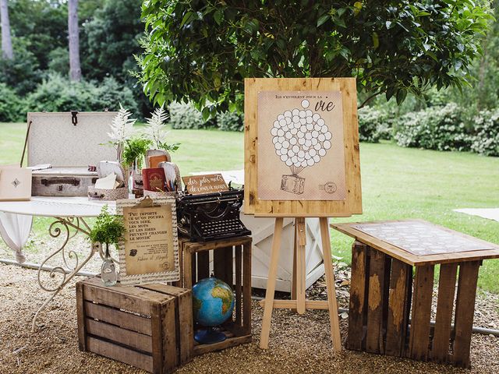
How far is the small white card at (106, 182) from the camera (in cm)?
298.8
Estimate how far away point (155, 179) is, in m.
2.86
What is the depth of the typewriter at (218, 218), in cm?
274.6
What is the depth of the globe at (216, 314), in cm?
279.1
